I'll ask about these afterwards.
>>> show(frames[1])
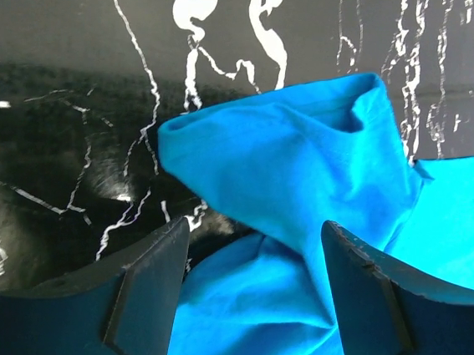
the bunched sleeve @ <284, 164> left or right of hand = right
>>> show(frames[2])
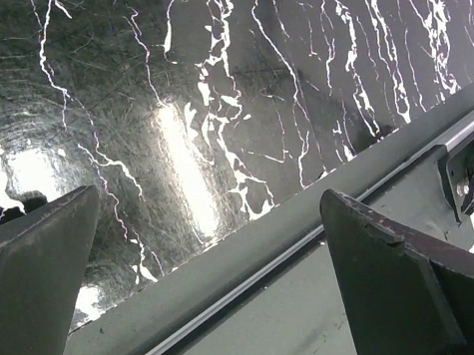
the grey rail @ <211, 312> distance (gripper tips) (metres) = 0.12
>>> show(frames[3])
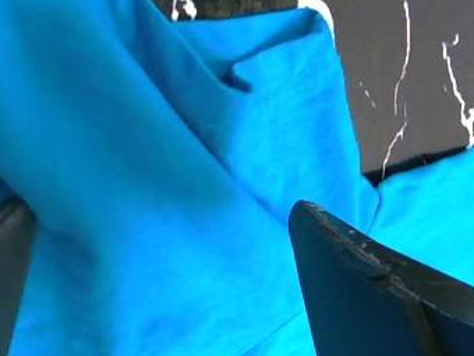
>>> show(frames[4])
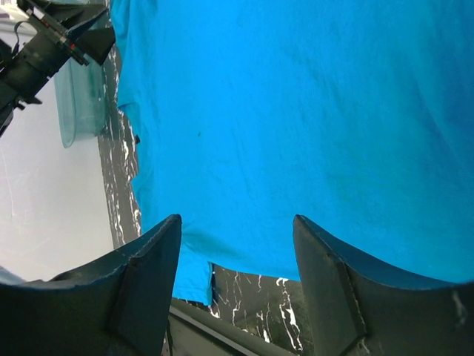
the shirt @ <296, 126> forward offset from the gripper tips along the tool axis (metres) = 0.11
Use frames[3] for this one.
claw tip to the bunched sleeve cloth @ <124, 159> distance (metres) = 0.02
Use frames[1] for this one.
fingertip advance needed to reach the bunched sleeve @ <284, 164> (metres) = 0.03
